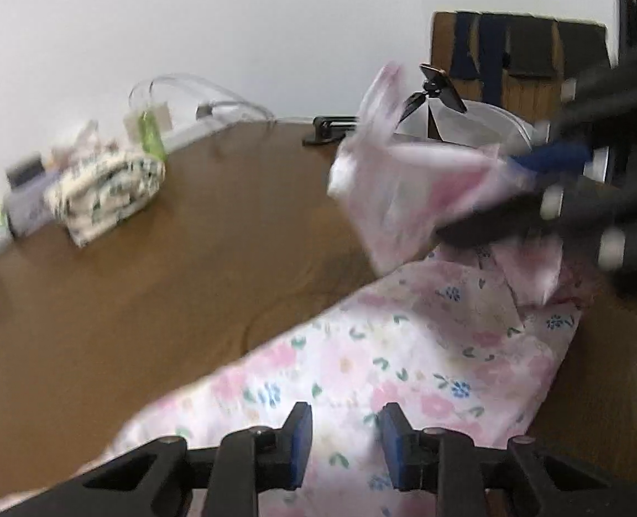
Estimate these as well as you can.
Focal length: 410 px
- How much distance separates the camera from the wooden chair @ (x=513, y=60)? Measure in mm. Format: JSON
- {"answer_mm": 715}
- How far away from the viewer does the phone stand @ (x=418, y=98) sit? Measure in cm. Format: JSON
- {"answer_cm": 55.3}
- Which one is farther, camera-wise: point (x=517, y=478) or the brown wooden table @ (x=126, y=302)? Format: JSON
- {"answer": "brown wooden table @ (x=126, y=302)"}
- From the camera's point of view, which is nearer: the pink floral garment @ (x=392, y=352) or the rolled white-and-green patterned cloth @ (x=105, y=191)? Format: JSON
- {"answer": "pink floral garment"}
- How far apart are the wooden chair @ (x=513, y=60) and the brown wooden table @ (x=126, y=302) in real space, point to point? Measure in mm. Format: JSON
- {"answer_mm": 821}
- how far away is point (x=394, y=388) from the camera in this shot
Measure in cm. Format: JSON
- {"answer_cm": 16.0}
